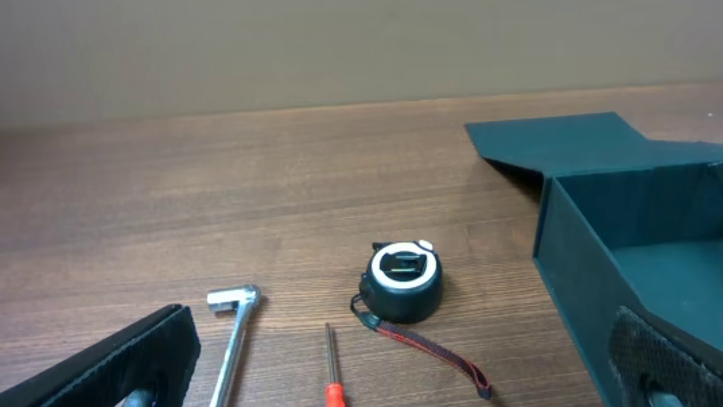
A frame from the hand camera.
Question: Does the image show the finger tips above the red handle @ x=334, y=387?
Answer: Yes.

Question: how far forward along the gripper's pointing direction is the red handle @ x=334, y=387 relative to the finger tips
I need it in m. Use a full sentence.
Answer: The axial distance from the jaws to the red handle @ x=334, y=387 is 0.098m.

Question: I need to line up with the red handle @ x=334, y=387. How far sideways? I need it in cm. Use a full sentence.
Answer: Measured left/right from the fingertips, the red handle @ x=334, y=387 sits 4.1cm left.

